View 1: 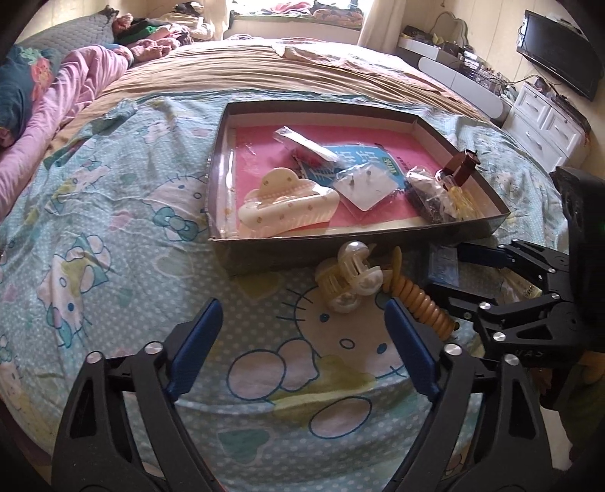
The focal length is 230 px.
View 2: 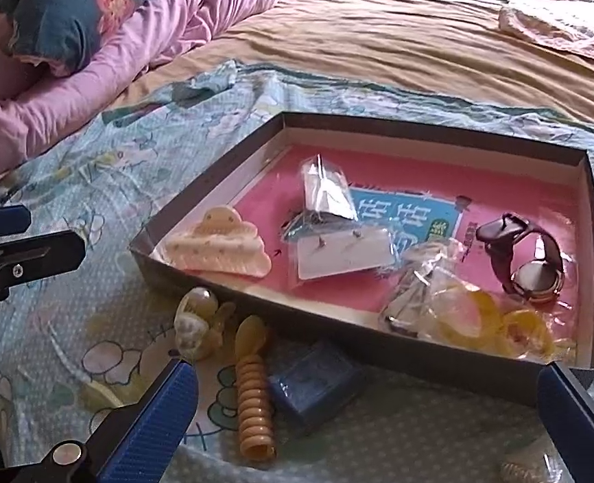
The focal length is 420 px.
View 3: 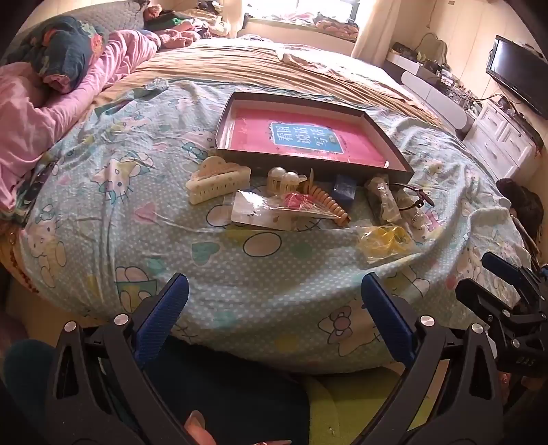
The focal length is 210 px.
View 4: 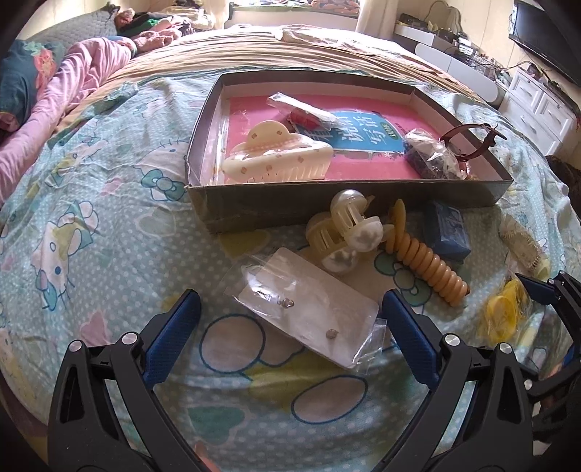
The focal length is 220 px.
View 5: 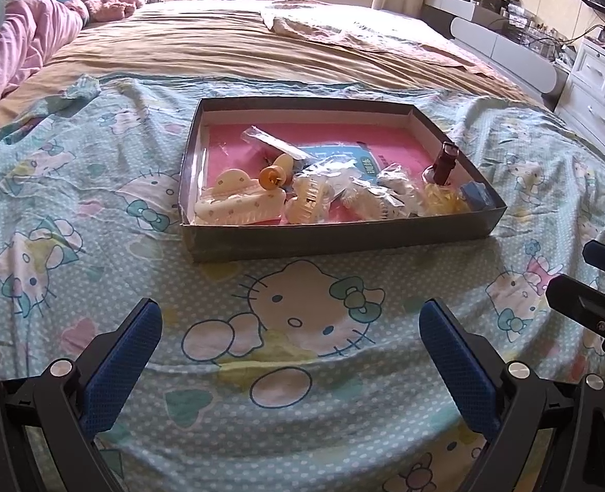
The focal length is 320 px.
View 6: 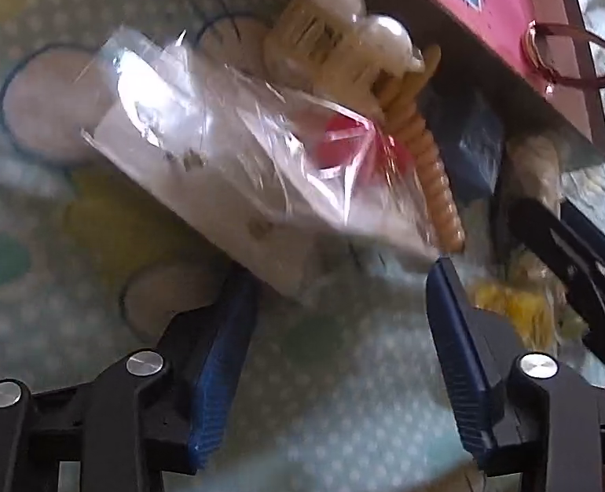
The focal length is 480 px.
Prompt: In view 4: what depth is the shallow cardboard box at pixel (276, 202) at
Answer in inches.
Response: Looking through the camera, the shallow cardboard box at pixel (276, 202) is about 4.6 inches away.

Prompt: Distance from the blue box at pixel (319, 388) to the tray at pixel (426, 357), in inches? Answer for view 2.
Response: Taking depth into account, the tray at pixel (426, 357) and the blue box at pixel (319, 388) are 2.2 inches apart.

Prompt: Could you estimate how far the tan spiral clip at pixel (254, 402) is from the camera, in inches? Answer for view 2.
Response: From the lens, the tan spiral clip at pixel (254, 402) is about 8.1 inches away.

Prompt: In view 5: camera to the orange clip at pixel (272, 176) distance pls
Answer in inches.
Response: Seen from the camera, the orange clip at pixel (272, 176) lies at a depth of 9.2 inches.

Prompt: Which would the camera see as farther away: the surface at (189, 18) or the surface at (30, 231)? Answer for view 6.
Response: Between the surface at (189, 18) and the surface at (30, 231), the greater distance from the camera belongs to the surface at (189, 18).

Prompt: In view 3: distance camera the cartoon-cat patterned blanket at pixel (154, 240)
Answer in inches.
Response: The cartoon-cat patterned blanket at pixel (154, 240) has a depth from the camera of 7.8 inches.

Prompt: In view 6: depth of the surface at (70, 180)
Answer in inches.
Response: The photo places the surface at (70, 180) at a depth of 3.9 inches.

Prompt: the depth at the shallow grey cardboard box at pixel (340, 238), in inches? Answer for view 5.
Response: The shallow grey cardboard box at pixel (340, 238) is at a depth of 9.5 inches.

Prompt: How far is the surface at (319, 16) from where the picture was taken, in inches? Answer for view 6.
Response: The distance between the lens and the surface at (319, 16) is 4.9 inches.

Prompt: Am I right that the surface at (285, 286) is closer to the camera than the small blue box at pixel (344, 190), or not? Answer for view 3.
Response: Yes.

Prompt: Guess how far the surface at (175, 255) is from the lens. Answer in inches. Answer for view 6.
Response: The z-distance from the camera to the surface at (175, 255) is 4.5 inches.

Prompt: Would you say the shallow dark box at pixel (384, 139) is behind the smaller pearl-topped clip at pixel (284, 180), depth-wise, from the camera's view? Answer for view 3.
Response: Yes.

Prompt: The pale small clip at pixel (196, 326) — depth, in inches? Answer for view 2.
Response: From where the picture was taken, the pale small clip at pixel (196, 326) is about 9.0 inches away.

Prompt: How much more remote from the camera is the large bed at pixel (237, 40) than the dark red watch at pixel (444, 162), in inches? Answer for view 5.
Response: The extra depth of the large bed at pixel (237, 40) over the dark red watch at pixel (444, 162) is 15.9 inches.

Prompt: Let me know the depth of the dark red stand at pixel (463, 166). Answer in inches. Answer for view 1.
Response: The depth at the dark red stand at pixel (463, 166) is 7.4 inches.

